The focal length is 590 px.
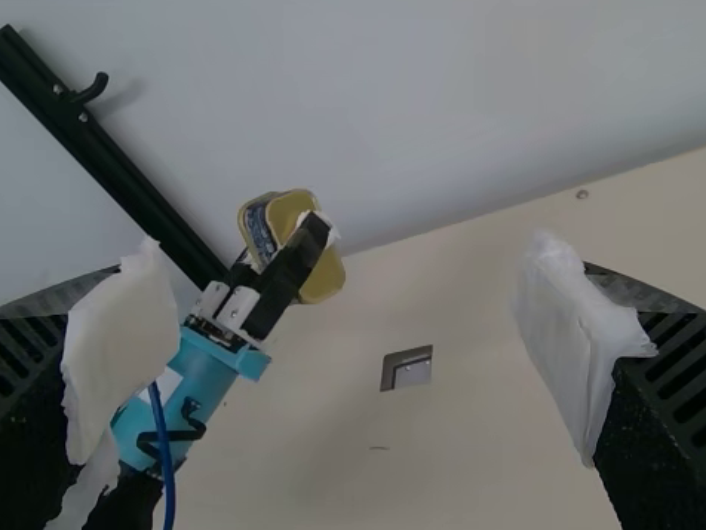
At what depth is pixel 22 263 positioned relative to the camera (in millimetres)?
1043

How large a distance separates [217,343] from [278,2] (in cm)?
44.5

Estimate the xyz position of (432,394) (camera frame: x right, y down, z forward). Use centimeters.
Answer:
(8.4, 13.7, 61.3)

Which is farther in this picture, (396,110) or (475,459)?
(396,110)

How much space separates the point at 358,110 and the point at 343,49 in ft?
0.264

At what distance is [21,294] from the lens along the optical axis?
1107 millimetres

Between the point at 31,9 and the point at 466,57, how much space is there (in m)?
0.525

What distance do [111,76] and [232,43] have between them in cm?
17.6

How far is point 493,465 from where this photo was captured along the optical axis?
1.716 feet

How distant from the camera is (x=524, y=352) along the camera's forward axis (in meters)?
0.592

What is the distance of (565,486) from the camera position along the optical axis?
477 mm

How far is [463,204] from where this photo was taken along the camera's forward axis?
824 millimetres

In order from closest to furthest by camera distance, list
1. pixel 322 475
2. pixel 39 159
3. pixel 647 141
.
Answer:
pixel 322 475 < pixel 647 141 < pixel 39 159

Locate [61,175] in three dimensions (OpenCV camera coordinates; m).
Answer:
(-0.436, -0.133, 0.891)

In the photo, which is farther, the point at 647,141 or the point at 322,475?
the point at 647,141

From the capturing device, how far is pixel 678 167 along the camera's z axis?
65.5 centimetres

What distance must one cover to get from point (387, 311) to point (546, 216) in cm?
22.9

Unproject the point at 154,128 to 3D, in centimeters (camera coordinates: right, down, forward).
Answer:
(-27.2, -18.7, 81.7)

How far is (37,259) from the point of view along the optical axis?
1.028 m

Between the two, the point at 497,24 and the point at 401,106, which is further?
the point at 401,106

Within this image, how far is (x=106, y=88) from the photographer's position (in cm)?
78.3

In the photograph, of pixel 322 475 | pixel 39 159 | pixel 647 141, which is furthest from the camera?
pixel 39 159

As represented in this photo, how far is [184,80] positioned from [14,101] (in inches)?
9.84
